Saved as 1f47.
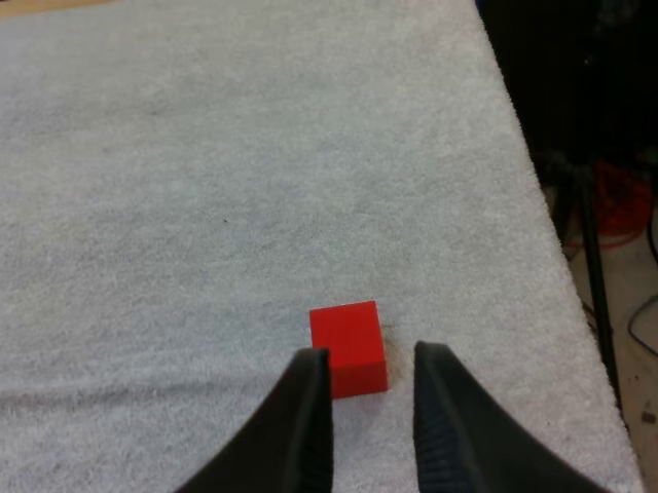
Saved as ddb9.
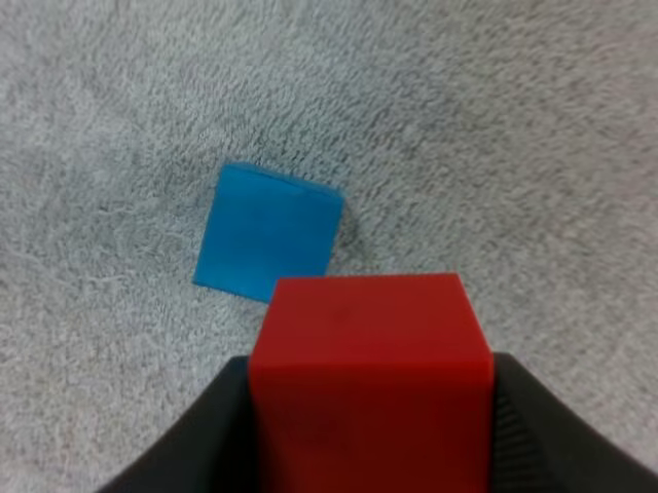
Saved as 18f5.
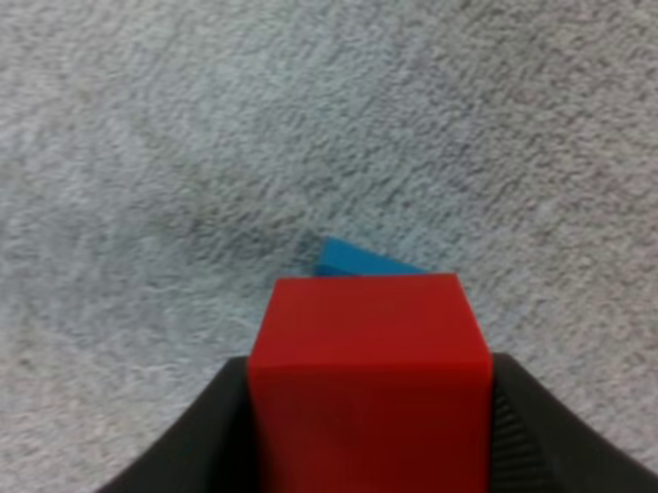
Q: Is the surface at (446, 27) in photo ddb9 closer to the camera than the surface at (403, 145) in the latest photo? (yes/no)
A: no
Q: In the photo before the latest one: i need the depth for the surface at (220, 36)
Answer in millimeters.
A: approximately 233 mm
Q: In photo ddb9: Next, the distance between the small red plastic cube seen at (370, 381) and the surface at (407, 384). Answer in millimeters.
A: approximately 6 mm
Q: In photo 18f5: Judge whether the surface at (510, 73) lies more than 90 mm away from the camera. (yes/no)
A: yes
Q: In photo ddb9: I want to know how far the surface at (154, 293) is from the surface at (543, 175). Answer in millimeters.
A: approximately 157 mm
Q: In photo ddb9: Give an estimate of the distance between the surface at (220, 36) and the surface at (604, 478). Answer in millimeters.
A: approximately 204 mm
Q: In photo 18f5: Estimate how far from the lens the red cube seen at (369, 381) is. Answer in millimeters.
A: approximately 107 mm
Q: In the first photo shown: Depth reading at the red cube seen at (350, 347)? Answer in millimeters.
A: approximately 346 mm
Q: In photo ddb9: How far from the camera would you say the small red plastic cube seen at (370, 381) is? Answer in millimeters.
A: approximately 108 mm
